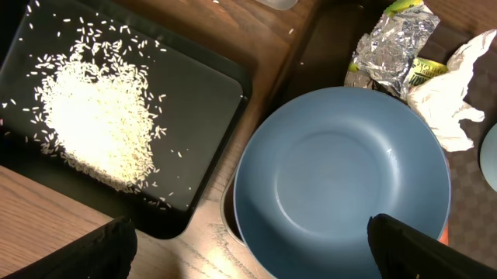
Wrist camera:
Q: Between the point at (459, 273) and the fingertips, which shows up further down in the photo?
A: The point at (459, 273) is further down in the photo.
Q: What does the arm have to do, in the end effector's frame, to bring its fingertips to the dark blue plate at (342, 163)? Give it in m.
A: Move the gripper 0.102 m right, 0.073 m down and 0.167 m forward.
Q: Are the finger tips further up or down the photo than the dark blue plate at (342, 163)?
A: In the photo, the finger tips appear further down.
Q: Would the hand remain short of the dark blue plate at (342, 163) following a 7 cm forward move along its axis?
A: yes
